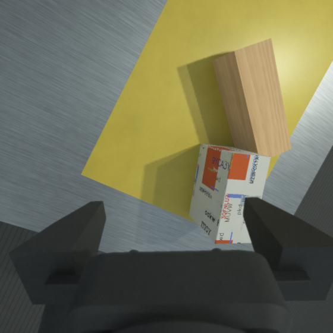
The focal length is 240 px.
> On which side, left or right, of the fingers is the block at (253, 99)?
right
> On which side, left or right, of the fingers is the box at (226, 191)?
right
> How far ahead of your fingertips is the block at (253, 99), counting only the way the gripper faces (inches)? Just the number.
7.1
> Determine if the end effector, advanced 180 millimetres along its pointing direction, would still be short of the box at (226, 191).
No.
